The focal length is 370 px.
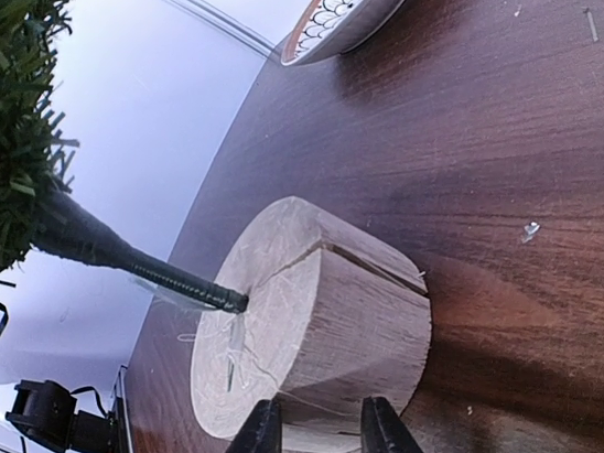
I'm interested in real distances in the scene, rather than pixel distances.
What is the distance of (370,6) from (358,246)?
0.666 ft

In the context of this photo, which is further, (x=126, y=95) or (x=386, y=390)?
(x=126, y=95)

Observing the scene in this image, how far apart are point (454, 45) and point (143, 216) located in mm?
615

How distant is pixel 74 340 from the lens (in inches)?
23.31

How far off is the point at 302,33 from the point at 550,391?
404mm

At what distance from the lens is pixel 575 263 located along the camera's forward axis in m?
0.08

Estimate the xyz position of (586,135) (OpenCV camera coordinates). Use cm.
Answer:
(9.1, -2.9, 9.3)

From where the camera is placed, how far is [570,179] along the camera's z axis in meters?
0.09

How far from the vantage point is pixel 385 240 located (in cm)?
16.3

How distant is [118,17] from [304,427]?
811mm

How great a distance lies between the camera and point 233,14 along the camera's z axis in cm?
69.8

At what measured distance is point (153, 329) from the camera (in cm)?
49.9

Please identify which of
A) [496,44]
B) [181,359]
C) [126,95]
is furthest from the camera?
[126,95]

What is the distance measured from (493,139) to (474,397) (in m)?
0.10

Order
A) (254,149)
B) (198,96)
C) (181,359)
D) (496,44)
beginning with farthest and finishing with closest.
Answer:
(198,96) > (254,149) > (181,359) > (496,44)

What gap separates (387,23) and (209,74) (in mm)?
538

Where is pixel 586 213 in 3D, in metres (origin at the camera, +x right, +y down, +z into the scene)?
(0.082, -0.003, 0.086)

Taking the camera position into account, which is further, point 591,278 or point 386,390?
point 386,390

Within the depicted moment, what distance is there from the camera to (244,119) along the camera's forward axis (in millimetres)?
585

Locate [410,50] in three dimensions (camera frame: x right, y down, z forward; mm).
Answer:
(70, -115, 217)

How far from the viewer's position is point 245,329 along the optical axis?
12.7 cm

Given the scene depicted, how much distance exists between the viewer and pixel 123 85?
2.087 ft

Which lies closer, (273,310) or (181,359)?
(273,310)
